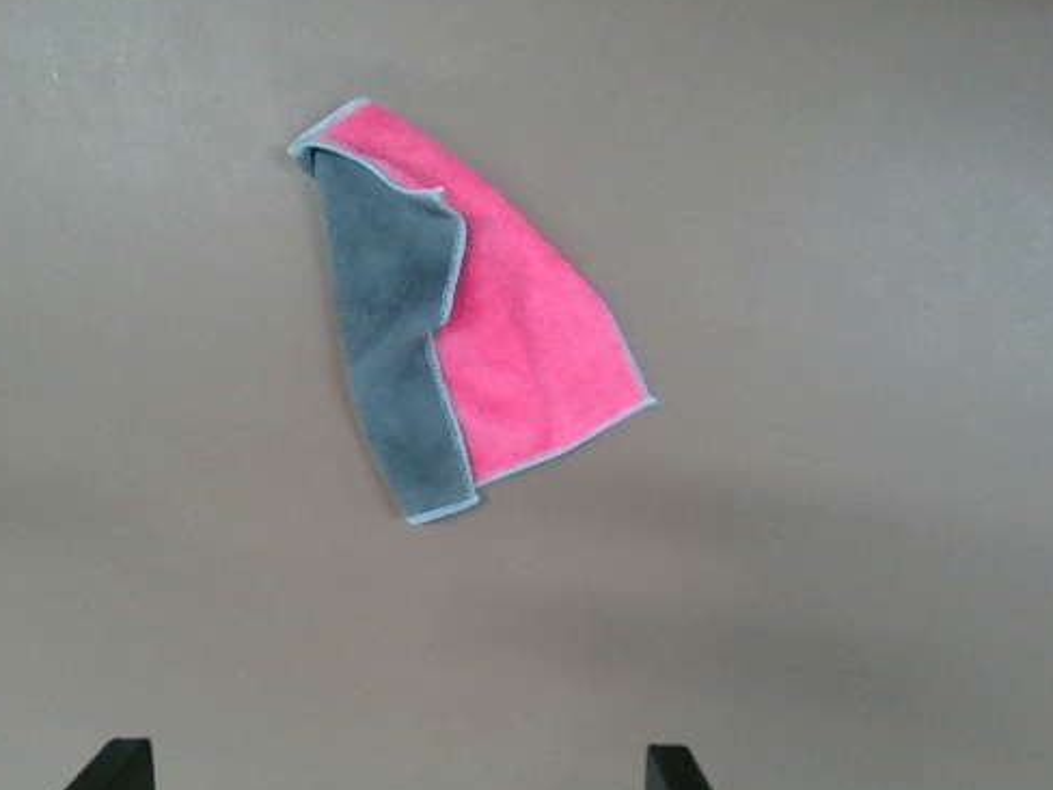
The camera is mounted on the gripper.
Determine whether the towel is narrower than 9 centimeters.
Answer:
nope
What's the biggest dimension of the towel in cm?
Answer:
Somewhere around 23.7 centimeters.
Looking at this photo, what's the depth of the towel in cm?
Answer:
Around 50.1 centimeters.
